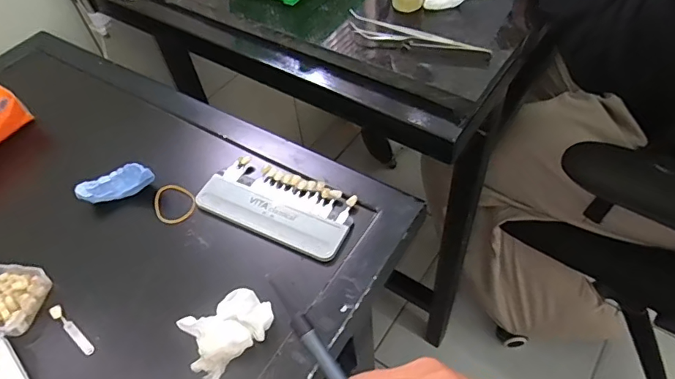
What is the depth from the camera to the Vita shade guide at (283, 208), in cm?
43.8
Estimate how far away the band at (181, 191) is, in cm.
44.9
